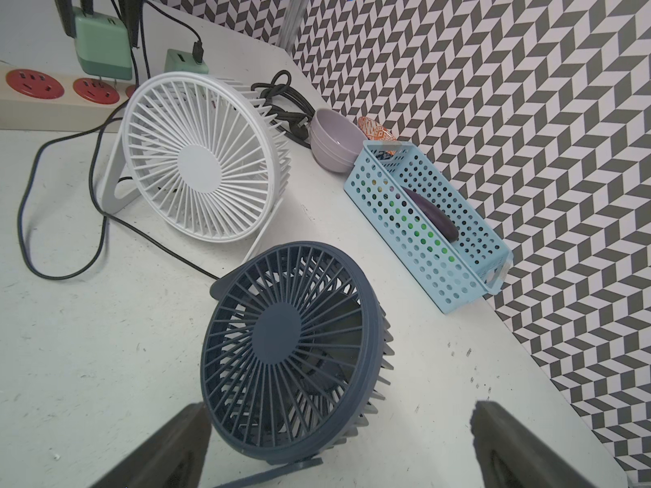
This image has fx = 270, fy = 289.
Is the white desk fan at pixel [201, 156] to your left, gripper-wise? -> Yes
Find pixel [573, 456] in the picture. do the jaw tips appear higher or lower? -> Higher
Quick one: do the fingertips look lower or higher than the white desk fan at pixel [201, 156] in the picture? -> Lower
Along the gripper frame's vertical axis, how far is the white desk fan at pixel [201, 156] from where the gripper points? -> 5.3 cm up
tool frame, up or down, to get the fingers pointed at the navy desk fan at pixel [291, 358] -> Down
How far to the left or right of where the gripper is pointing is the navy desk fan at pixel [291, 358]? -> 2.1 cm left
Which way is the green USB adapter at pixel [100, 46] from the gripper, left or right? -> Left
